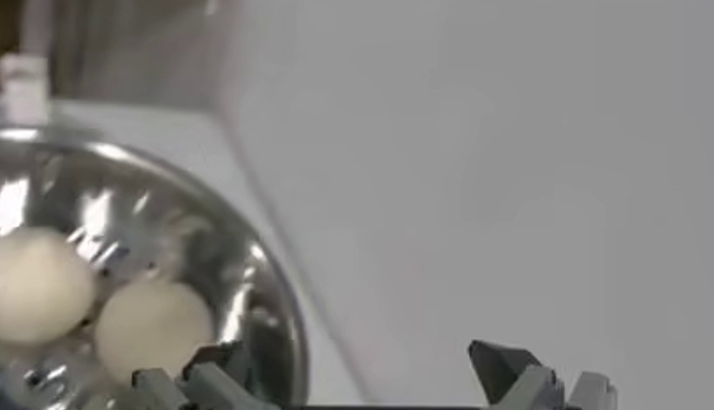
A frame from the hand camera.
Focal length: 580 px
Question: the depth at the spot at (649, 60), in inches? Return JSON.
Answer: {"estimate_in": 15.4}

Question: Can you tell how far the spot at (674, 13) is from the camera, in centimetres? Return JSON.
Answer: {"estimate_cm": 37.4}

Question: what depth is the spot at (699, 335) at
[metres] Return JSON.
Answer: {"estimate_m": 0.358}

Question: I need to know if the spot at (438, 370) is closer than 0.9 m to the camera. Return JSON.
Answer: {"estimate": true}

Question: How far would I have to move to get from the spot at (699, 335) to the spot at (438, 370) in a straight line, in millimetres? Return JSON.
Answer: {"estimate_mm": 245}

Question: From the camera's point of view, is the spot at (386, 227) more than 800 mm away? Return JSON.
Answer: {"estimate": false}

